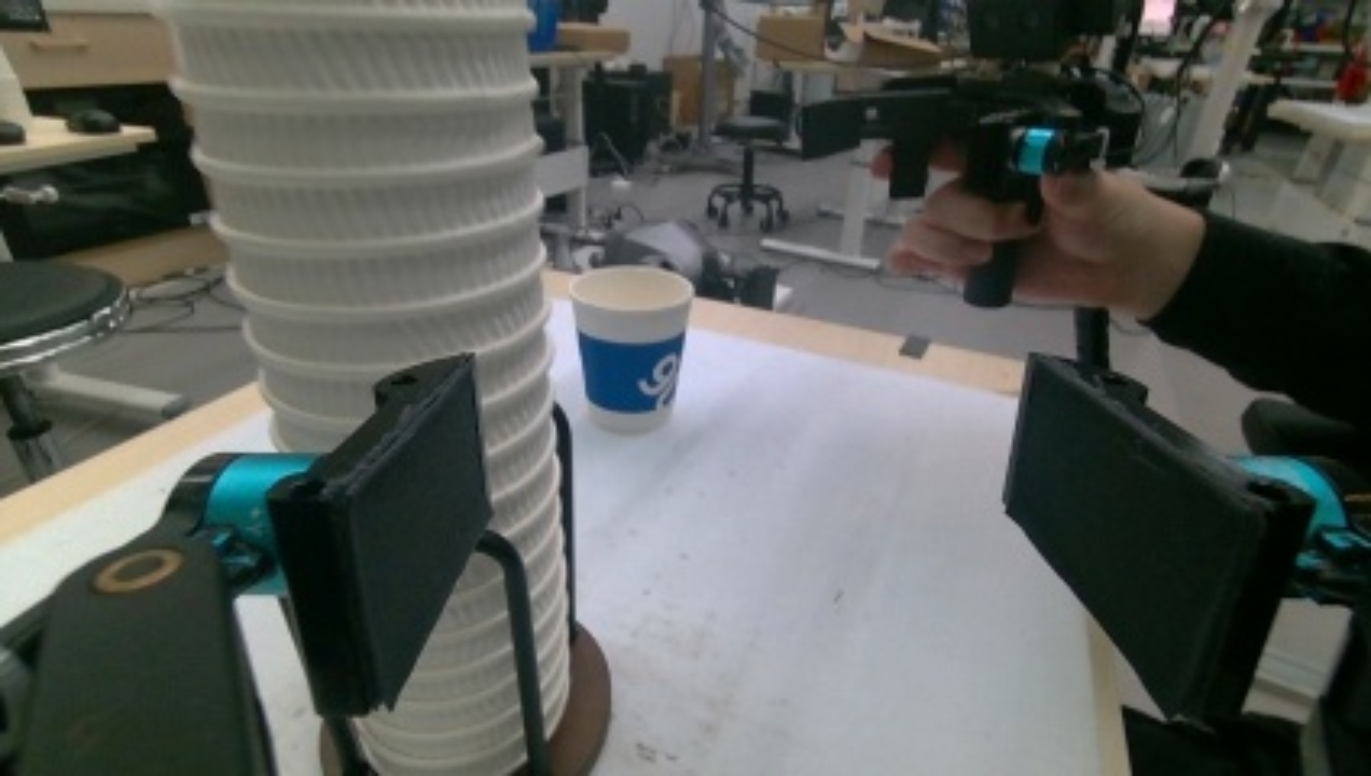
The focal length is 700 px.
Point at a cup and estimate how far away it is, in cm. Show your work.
Location: (612, 286)
Endpoints: (632, 266), (632, 431)
Span in pixels = 431 - 266 = 165 px
Physical span ≈ 11.0 cm
Depth = focal length × physical span / span in pixels = 700 × 11.0 / 165 = 46.7 cm
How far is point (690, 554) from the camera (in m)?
0.367
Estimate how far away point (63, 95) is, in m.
2.086
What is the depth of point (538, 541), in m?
0.218
